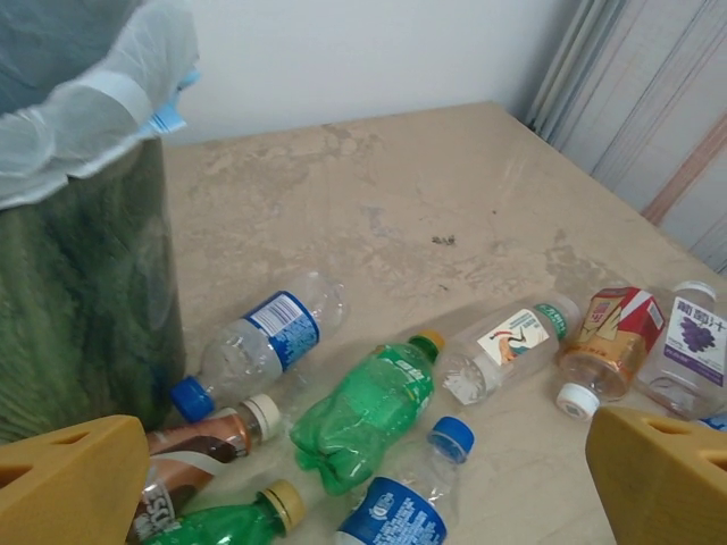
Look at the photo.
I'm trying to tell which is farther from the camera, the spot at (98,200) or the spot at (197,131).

The spot at (197,131)

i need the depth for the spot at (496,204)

0.584 m

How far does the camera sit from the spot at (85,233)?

0.169 m

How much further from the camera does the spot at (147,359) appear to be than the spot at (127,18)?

0.062 m

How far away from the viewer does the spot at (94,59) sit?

0.247 m

